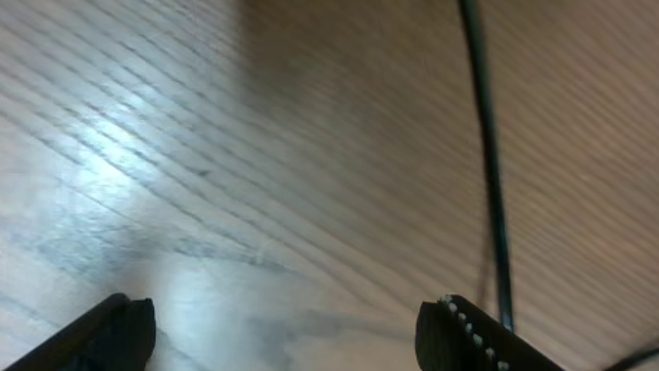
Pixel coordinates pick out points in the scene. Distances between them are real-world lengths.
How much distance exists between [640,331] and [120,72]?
26.9cm

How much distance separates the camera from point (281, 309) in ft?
0.69

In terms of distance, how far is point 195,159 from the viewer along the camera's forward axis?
17.5 centimetres

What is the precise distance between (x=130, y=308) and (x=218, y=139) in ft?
0.30

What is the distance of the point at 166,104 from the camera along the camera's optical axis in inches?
6.46

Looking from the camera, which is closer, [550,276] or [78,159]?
[78,159]

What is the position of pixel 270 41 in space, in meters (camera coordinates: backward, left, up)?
(-0.161, 0.021, 0.051)

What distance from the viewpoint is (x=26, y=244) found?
178 mm

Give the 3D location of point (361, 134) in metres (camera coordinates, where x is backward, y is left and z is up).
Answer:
(-0.182, -0.012, 0.020)

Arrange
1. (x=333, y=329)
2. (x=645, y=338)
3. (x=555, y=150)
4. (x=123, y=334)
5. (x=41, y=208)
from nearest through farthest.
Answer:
1. (x=123, y=334)
2. (x=41, y=208)
3. (x=555, y=150)
4. (x=333, y=329)
5. (x=645, y=338)

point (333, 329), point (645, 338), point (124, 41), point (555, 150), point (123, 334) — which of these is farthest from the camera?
point (645, 338)

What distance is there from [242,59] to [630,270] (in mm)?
202

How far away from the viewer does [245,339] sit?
0.704ft

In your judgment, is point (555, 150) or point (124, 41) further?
point (555, 150)

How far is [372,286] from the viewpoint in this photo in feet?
0.70

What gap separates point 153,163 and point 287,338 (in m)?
0.10

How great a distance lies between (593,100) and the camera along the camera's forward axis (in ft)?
0.63

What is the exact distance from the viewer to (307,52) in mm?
165

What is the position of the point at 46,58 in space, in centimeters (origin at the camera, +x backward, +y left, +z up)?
(-15.1, 9.8, 4.4)

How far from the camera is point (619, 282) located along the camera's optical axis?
9.20 inches

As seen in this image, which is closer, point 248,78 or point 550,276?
point 248,78

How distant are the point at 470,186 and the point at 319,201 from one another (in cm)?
6.3

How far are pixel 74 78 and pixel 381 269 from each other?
0.14 metres
